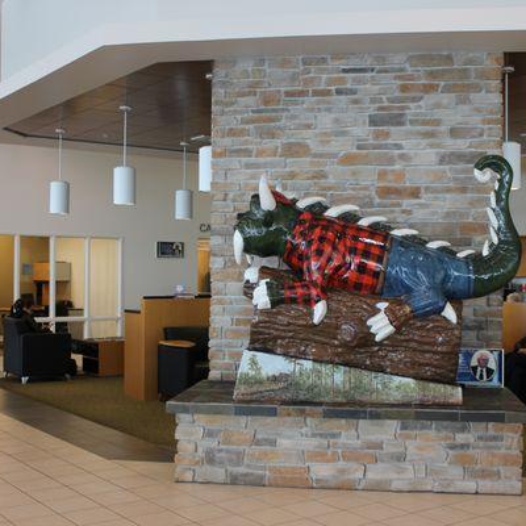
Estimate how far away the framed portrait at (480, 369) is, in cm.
553.5
